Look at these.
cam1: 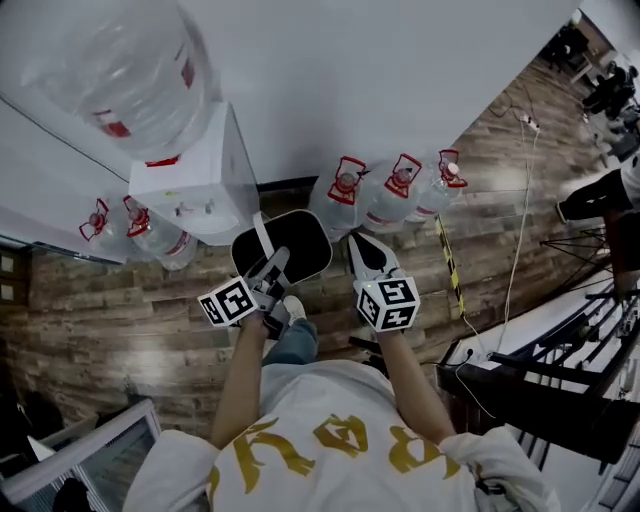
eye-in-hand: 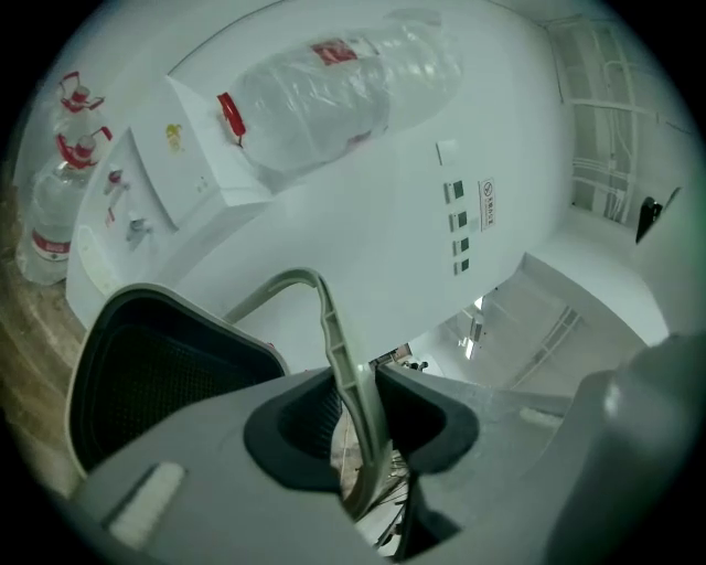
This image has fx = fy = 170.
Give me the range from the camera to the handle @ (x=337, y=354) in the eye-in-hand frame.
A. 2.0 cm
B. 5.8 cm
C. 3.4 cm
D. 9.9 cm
D

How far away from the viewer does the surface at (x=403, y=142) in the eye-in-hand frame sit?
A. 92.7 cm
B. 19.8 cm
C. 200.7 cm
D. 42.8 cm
D

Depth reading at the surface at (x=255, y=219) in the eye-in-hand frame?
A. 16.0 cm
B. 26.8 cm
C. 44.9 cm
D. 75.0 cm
C

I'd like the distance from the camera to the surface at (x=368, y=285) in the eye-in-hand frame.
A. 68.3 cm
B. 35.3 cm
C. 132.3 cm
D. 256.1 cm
A

